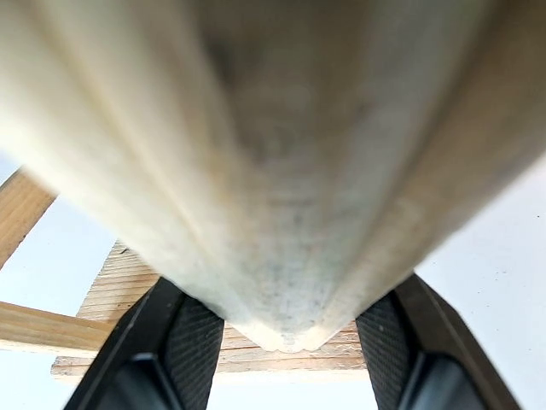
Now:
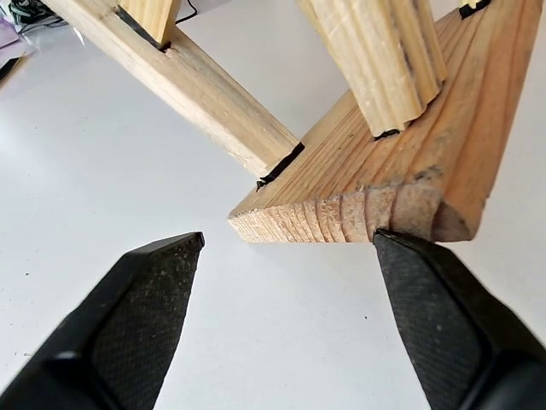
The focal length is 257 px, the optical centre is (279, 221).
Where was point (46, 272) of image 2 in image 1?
out of view
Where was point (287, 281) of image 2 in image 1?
out of view
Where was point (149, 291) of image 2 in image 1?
on the gripper
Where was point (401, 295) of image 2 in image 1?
on the gripper
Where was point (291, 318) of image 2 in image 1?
out of view
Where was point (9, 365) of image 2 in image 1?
out of view
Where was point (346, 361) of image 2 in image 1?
out of view
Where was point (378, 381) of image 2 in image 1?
out of view
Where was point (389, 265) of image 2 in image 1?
on the gripper
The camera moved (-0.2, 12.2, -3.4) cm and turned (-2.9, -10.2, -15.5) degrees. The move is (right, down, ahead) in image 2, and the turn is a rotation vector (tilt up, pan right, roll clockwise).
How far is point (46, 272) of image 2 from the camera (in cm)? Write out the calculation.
In image 1: out of view, so can't triangulate
Depth ≈ 19.4 cm
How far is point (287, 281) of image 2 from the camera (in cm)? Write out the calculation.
In image 1: out of view, so can't triangulate
Depth ≈ 16.7 cm
